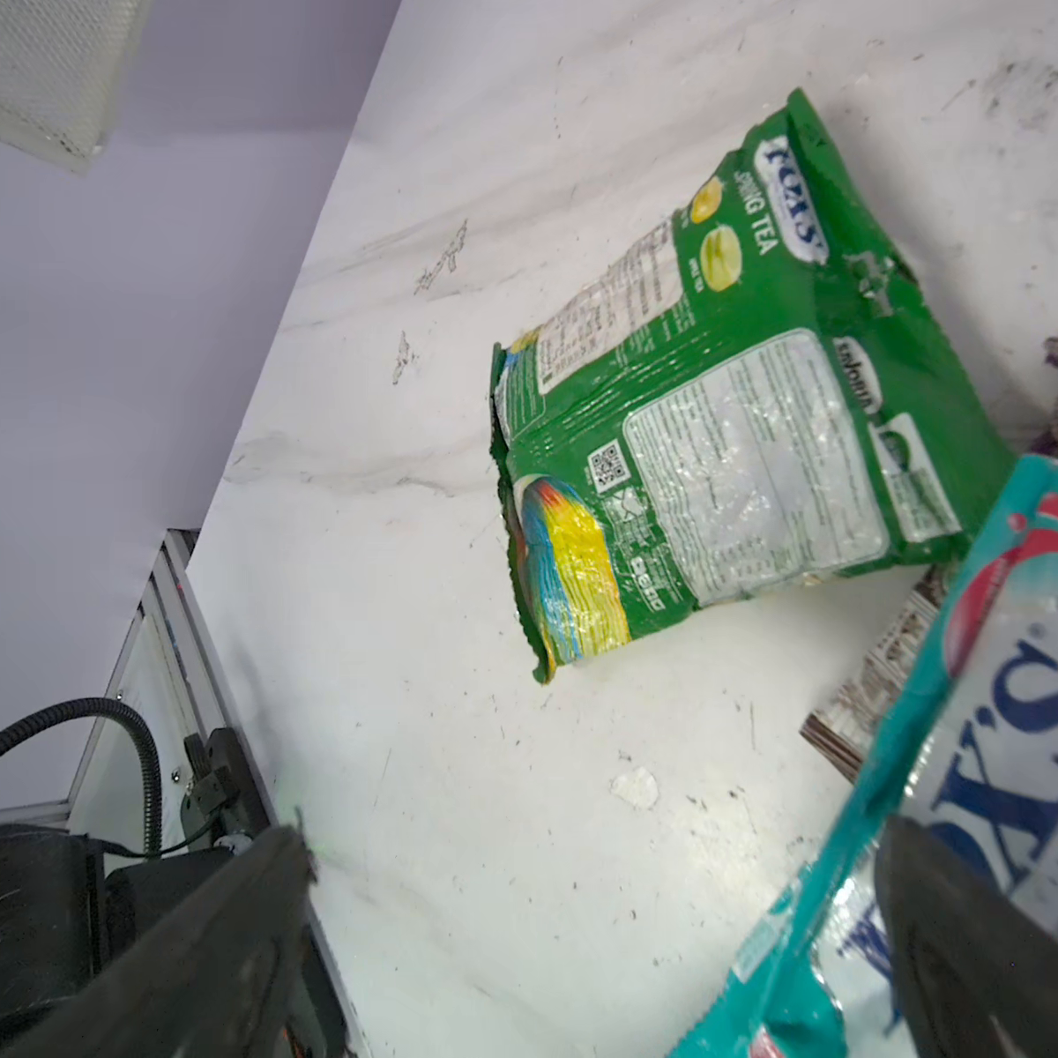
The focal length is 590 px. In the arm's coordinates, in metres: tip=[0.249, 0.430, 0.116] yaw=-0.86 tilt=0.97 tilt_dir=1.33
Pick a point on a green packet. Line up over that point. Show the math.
Green packet: at (743, 431)
Spot straight below the gripper: (799, 776)
Offset right in the picture ≈ 0.005 m, ignoring height (the point only appears left of the landing spot because of the viewpoint)
Offset up in the picture ≈ 0.085 m
Picture right, in the arm's axes = (cos(yaw), sin(yaw)) = (cos(-0.86), sin(-0.86)) = (0.652, -0.758)
Picture up, in the arm's axes = (-sin(yaw), cos(yaw)) = (0.758, 0.652)
Move = offset right × picture right + offset up × picture up = 0.005 × (0.652, -0.758) + 0.085 × (0.758, 0.652) = (0.068, 0.052) m
Target = tip + move = (0.249, 0.430) + (0.068, 0.052) = (0.317, 0.482) m
Distance to move = √(0.068² + 0.052²) = 0.086 m
Lined up to begin with (within 0.02 m)? 0.086 ≥ 0.02, so no
